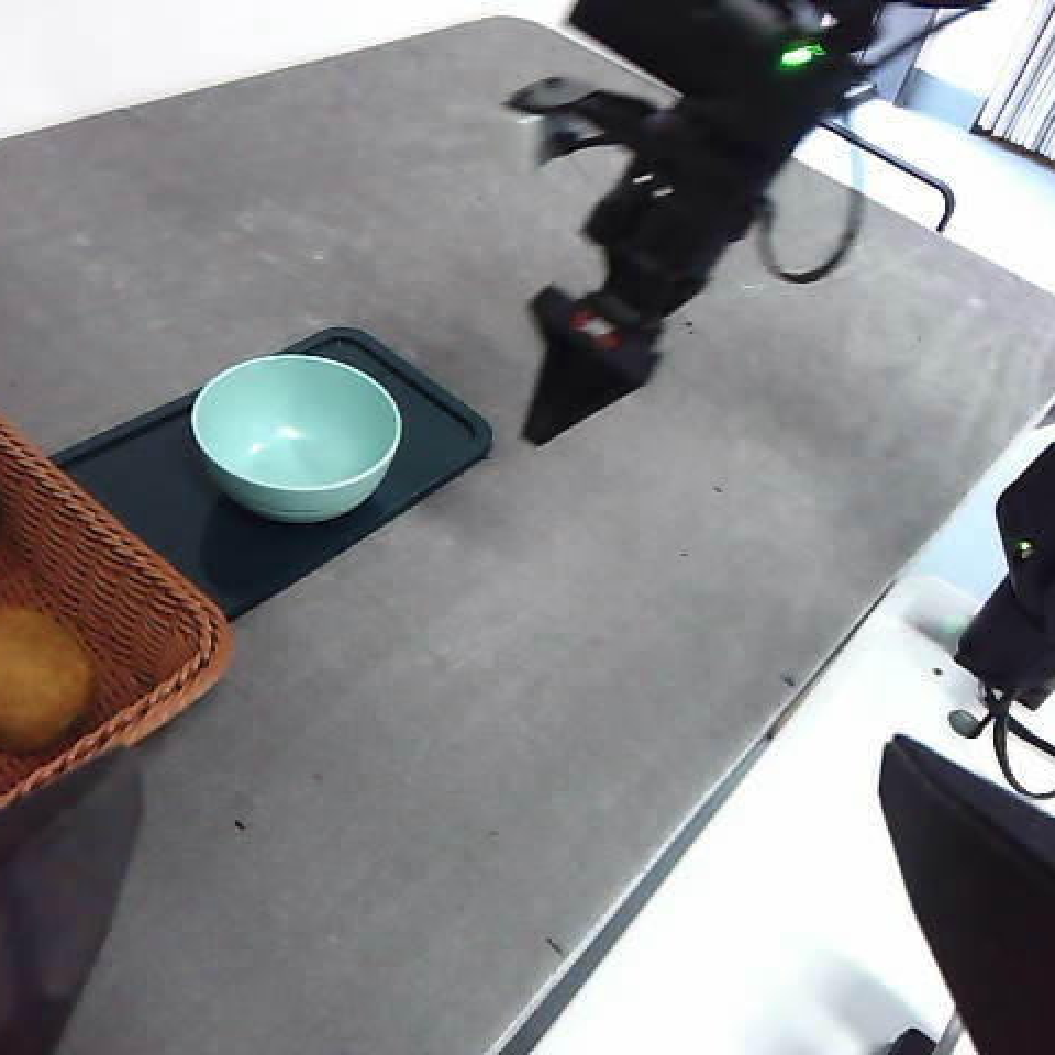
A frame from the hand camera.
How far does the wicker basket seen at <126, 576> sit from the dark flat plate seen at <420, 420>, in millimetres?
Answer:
255mm
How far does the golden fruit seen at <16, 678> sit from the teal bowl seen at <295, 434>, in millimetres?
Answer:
247mm
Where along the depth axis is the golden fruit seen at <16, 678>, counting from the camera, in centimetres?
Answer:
45.0cm
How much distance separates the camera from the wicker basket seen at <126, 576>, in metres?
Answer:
0.497m
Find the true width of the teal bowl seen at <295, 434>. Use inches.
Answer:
4.7in
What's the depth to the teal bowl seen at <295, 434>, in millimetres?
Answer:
645mm
